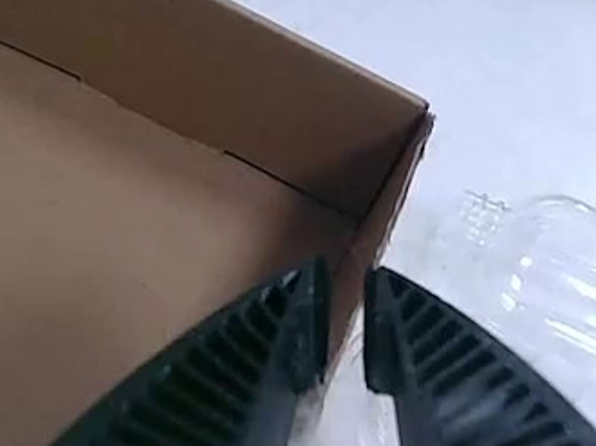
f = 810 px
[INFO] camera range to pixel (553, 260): 287 mm.
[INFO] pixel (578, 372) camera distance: 265 mm.
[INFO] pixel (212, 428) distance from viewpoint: 101 mm.
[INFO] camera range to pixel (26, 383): 208 mm.
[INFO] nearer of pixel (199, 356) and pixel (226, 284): Pixel (199, 356).
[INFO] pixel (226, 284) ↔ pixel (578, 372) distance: 120 mm.
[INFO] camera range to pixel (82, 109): 262 mm.
